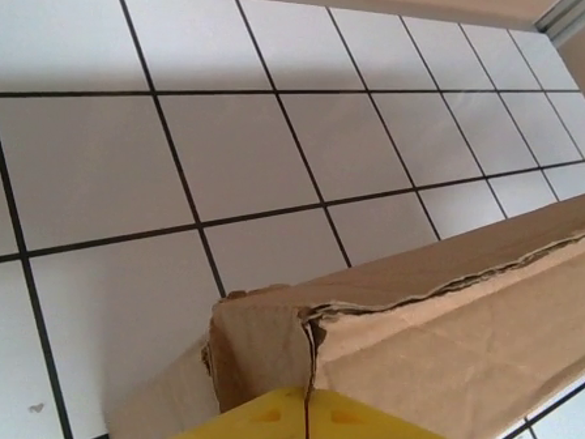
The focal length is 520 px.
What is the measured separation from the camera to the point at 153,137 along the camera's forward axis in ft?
1.098

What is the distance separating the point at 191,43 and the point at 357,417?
14.09 inches

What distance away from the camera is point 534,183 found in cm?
53.0

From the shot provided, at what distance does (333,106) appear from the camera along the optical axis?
43.2 cm

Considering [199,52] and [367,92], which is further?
[367,92]

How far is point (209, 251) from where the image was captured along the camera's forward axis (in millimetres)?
318

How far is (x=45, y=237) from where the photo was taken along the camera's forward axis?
0.899 ft

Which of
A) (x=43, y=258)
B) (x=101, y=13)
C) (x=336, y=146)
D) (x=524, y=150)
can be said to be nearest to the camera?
(x=43, y=258)

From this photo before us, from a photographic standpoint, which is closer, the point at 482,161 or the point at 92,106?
the point at 92,106

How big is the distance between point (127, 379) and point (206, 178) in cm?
13.7

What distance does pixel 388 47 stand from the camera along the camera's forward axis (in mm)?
511

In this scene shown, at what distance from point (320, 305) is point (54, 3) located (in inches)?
13.29

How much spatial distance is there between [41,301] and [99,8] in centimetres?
21.3

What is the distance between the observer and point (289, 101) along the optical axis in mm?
410

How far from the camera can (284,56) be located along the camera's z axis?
1.409 ft

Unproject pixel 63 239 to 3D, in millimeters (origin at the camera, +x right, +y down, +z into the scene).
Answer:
(-124, 11, 278)

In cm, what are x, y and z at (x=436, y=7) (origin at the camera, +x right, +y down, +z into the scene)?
(16.9, -24.8, 60.4)

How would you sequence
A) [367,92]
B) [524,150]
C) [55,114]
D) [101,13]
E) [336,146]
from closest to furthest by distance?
1. [55,114]
2. [101,13]
3. [336,146]
4. [367,92]
5. [524,150]

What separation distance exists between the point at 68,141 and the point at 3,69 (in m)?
0.058

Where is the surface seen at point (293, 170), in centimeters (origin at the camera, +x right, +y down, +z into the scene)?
(0.0, -3.6, 37.9)

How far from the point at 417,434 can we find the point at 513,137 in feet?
1.763

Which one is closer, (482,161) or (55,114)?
(55,114)

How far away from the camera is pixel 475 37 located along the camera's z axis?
0.609m
